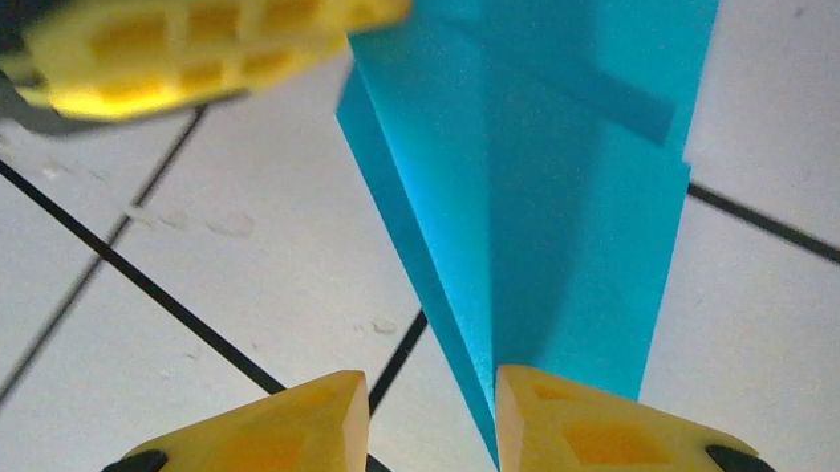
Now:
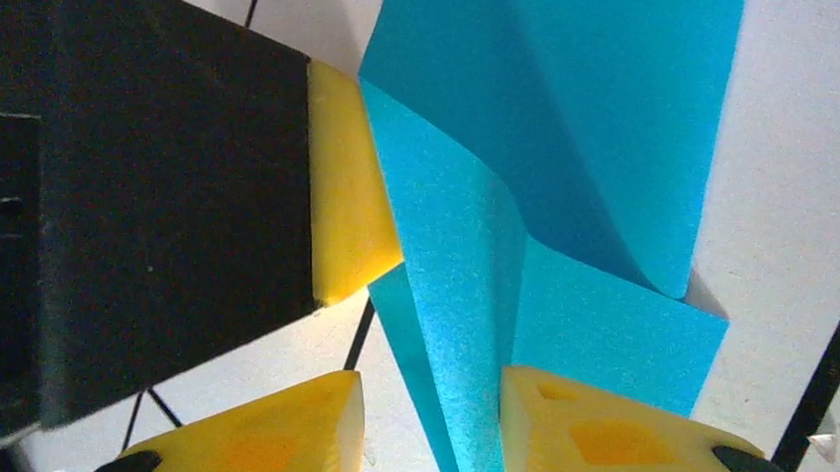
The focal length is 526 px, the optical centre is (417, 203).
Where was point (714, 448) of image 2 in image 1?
on the gripper
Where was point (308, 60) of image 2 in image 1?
moved
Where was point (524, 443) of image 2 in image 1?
on the gripper
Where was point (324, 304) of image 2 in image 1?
moved
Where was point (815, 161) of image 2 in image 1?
[804, 432]
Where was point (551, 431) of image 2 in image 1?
on the gripper
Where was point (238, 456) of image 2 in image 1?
on the gripper
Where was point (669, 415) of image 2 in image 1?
on the gripper
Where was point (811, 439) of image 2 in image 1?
out of view
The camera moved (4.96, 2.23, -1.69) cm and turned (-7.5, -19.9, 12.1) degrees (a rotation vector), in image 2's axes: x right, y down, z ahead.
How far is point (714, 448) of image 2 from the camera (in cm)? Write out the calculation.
Same point in image 1: it moves with the camera, so can't triangulate
Estimated depth: about 6.2 cm
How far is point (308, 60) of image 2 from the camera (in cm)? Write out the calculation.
Same point in image 1: it moved, so can't triangulate
Estimated depth: about 7.3 cm
